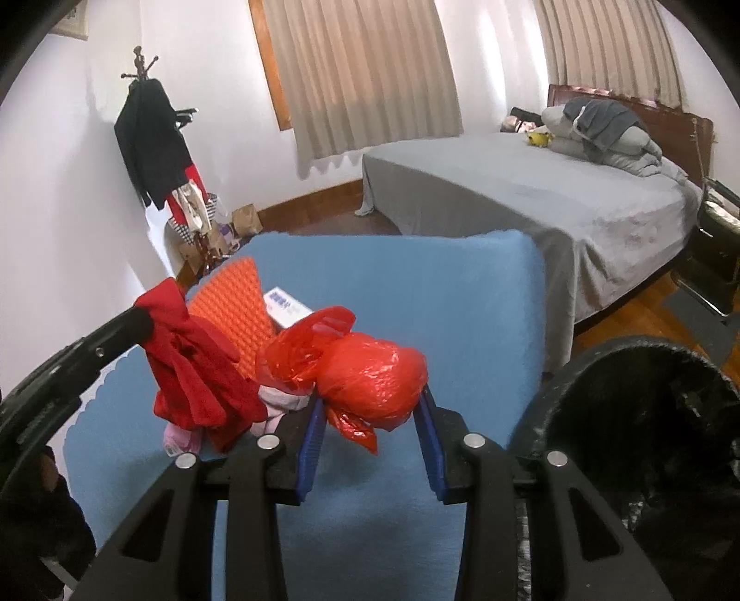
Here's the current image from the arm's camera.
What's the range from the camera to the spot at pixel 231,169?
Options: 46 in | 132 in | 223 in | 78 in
78 in
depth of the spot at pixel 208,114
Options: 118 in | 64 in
64 in
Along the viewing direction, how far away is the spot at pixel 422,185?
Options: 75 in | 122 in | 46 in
46 in
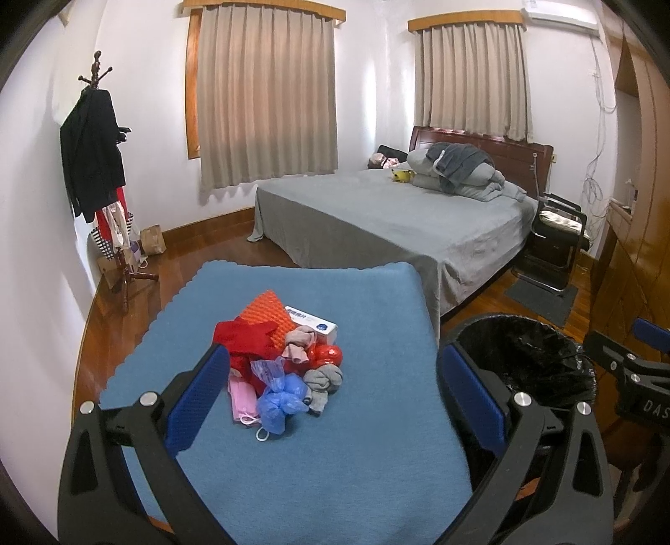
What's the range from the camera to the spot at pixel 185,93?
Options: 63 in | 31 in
63 in
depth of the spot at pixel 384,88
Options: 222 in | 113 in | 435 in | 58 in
113 in
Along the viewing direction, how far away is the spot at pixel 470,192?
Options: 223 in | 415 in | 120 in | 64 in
64 in
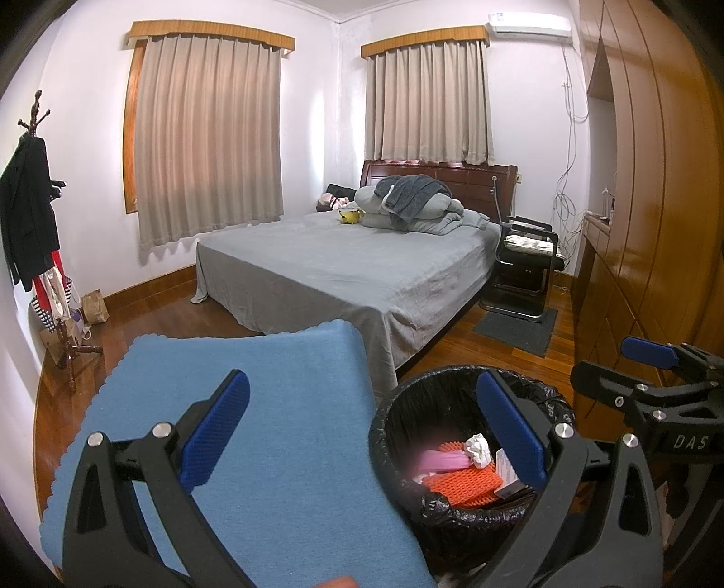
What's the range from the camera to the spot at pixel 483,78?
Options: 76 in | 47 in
76 in
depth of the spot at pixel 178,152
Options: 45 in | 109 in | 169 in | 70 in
70 in
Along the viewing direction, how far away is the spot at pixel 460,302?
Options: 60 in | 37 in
60 in
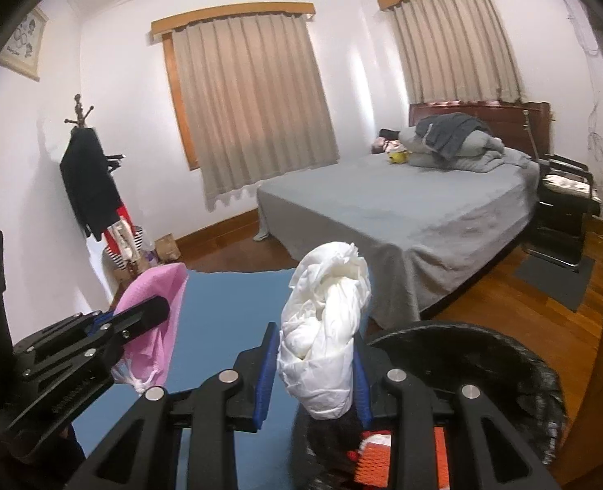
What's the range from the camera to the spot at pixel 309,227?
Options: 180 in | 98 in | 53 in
53 in
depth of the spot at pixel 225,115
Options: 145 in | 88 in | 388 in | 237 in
88 in
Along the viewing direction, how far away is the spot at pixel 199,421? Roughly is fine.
2 in
